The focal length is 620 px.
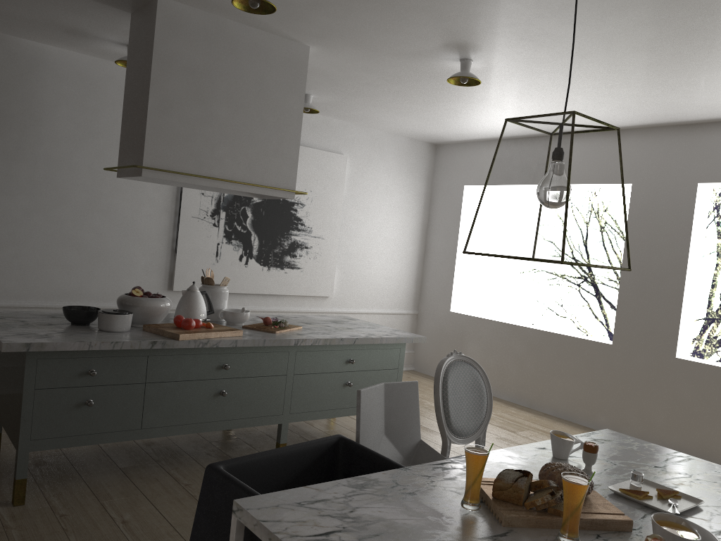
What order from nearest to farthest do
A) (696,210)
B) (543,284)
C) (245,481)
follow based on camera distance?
(245,481), (696,210), (543,284)

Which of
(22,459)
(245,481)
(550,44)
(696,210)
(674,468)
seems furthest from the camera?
(696,210)

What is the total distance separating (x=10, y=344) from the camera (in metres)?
2.50

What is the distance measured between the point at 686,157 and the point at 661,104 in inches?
25.5

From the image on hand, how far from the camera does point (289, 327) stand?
12.0 ft

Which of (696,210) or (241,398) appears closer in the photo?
(241,398)

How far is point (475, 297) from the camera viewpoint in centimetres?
652

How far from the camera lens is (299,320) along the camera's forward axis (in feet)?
13.5

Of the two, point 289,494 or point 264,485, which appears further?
point 264,485

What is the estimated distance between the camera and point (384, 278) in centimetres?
627

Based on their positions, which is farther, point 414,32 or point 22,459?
point 414,32

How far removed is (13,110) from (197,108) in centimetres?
170

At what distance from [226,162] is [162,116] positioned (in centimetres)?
41

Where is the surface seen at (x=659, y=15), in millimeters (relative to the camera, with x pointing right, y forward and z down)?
(1287, 2689, -1096)

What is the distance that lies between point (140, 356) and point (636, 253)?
3.68 meters

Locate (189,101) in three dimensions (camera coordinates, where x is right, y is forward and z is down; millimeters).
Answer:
(-885, 3223, -874)

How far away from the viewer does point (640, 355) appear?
470 centimetres

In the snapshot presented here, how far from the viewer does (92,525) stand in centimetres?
256

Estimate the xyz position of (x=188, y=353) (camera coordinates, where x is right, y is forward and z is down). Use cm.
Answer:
(-85, 307, 41)

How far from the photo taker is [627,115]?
4448 millimetres

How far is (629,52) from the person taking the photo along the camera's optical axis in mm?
3176

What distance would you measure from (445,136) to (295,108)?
8.78 ft

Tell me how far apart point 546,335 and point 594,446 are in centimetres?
339
